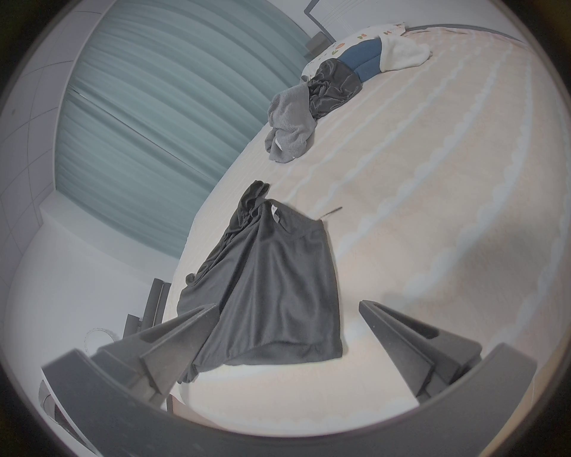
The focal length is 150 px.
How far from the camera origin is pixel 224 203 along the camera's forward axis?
634 millimetres

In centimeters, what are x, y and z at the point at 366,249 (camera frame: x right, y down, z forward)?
(7.7, 2.0, 13.6)

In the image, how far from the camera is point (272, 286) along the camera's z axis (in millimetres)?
195

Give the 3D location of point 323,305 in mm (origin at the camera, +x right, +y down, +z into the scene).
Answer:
(37, 73, 136)

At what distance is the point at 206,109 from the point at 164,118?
16.83 inches

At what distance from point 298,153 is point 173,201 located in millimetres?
1859

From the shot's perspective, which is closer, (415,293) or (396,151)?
(415,293)

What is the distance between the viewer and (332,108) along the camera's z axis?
0.322 meters

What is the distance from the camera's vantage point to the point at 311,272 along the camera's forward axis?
6.53 inches

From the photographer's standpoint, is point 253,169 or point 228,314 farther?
point 253,169

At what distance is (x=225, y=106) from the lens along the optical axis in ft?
3.537

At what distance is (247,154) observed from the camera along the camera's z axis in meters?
0.840

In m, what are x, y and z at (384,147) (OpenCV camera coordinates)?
(0.132, -0.108, 0.166)

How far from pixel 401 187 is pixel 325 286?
0.419ft

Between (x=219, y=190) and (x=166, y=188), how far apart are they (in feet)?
3.577

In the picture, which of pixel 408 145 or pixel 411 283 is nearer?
pixel 411 283

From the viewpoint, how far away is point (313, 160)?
0.274 m

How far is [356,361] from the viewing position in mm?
94

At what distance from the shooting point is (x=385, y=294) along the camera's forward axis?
106 mm

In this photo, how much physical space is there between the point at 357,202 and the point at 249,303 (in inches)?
7.98

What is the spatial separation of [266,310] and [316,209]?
15.0 cm

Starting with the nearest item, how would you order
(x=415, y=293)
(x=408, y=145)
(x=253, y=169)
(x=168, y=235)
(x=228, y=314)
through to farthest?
(x=415, y=293), (x=408, y=145), (x=228, y=314), (x=253, y=169), (x=168, y=235)

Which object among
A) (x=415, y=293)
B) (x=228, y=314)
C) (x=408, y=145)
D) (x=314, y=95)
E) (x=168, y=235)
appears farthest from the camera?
(x=168, y=235)
